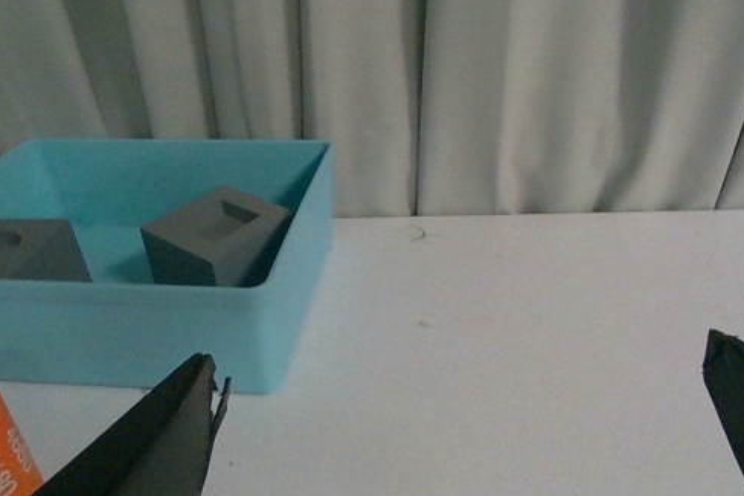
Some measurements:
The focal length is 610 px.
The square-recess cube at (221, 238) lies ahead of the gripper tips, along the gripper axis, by 328 millimetres.
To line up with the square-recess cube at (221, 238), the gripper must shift left.
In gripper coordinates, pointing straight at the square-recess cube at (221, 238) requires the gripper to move down.
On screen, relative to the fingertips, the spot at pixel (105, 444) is lower.
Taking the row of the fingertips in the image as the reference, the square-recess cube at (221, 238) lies above it.
